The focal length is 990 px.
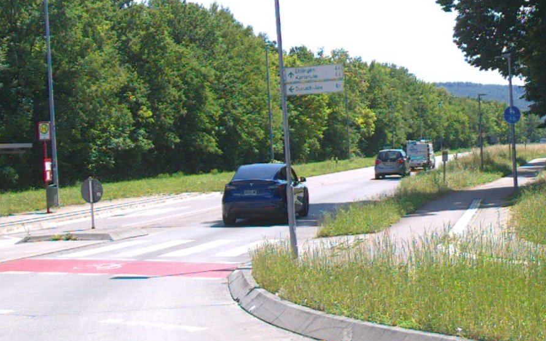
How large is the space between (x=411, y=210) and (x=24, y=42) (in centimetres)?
3511

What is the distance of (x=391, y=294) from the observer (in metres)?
8.85

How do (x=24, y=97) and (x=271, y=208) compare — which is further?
(x=24, y=97)

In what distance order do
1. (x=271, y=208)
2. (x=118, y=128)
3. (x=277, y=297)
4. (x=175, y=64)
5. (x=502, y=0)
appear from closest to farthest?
(x=277, y=297)
(x=271, y=208)
(x=502, y=0)
(x=118, y=128)
(x=175, y=64)

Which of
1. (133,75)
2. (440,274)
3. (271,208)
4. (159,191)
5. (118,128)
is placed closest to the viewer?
(440,274)

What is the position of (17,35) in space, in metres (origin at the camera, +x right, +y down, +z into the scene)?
(-14.72, -7.49, 58.56)

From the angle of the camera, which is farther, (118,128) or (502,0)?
(118,128)

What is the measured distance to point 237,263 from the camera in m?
16.6

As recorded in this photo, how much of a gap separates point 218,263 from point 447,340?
31.2 feet

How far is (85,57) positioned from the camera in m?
62.1

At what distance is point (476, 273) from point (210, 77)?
234 feet

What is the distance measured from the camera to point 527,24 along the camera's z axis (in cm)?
4177

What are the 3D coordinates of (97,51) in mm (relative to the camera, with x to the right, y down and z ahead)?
(-11334, -7423, 65514)

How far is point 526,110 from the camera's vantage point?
39.7 m

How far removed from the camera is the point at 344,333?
28.3ft

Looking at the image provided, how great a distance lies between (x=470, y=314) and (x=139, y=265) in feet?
32.2

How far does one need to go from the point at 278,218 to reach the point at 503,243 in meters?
18.5

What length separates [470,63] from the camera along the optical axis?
37.6m

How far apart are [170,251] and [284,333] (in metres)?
10.3

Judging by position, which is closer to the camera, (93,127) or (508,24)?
(508,24)

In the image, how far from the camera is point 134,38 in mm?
73364

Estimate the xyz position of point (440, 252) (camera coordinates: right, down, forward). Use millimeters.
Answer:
(1721, 803, 10084)

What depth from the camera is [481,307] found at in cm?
745
